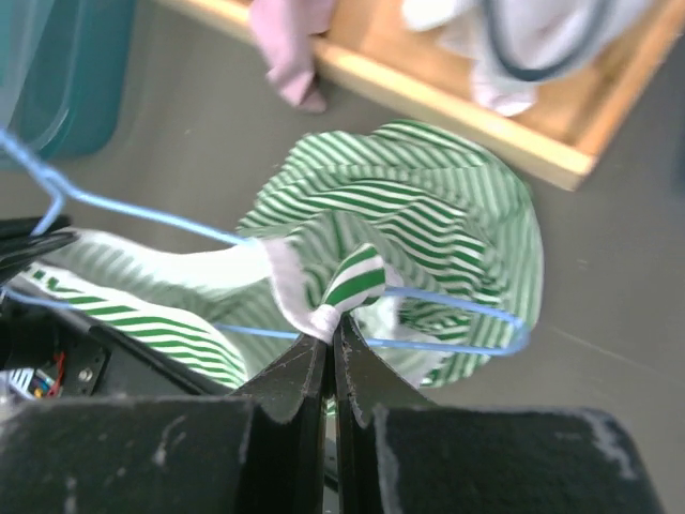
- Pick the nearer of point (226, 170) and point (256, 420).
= point (256, 420)
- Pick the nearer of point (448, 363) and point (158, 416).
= point (158, 416)
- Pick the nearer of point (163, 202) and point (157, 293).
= point (157, 293)
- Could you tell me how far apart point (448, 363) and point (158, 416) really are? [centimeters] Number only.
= 34.5
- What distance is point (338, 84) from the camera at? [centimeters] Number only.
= 42.9
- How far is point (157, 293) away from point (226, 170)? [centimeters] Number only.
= 22.6
